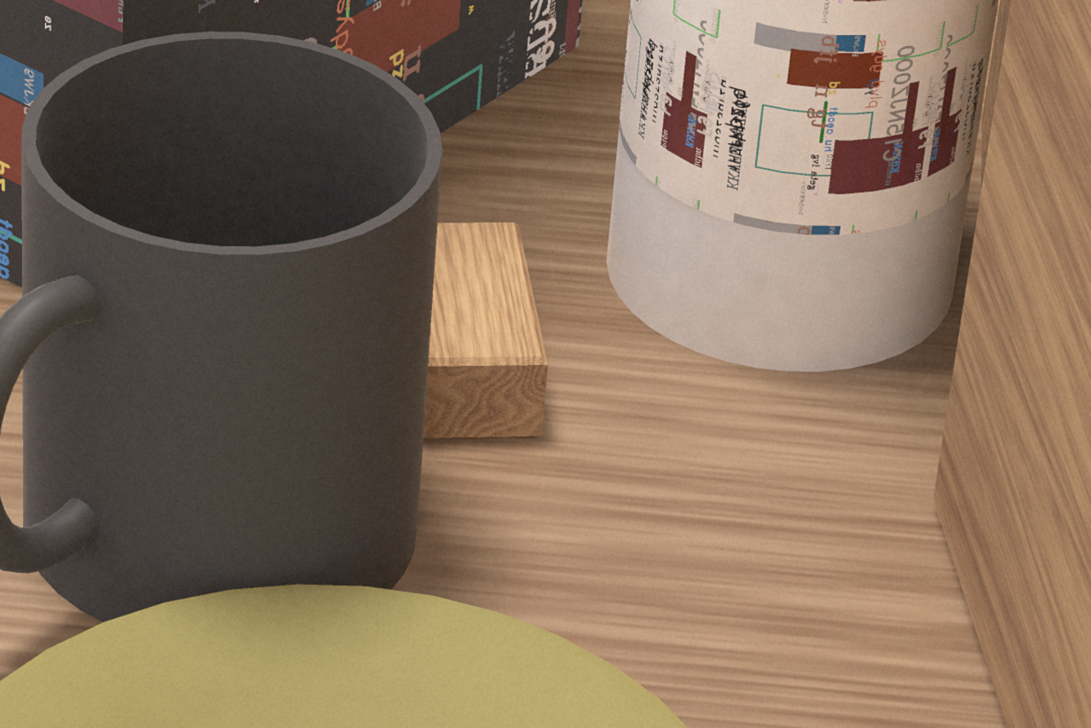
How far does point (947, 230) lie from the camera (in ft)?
3.269

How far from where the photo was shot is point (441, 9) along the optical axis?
3.440 ft

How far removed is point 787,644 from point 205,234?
0.534 feet

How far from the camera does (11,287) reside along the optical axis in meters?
1.002

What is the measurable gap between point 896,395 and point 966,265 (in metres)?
0.063

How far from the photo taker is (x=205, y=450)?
2.830 ft

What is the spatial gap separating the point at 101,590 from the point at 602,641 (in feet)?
0.364

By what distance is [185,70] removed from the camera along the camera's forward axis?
0.907 metres

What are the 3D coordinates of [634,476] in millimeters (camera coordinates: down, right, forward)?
(26, 21, 956)

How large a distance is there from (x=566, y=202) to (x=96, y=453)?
0.214 m

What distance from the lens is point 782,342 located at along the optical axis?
0.991 meters

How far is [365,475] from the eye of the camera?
0.884 meters

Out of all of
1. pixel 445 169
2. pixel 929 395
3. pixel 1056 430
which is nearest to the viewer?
pixel 1056 430

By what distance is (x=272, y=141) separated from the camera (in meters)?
0.920

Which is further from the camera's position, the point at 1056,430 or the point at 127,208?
the point at 127,208

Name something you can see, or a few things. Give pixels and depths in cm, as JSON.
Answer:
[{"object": "mug", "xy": [215, 351], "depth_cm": 84.8}]

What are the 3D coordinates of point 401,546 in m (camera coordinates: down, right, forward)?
(0.041, -0.032, 0.912)

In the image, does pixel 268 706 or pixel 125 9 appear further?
pixel 125 9
